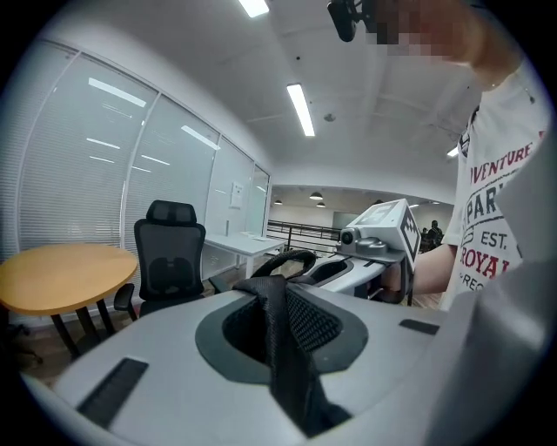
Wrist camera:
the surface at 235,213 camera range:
246.3 cm
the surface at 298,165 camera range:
344.1 cm
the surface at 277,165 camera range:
367.7 cm
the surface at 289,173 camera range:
356.7 cm
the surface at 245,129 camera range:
234.5 cm
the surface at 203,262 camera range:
176.8 cm
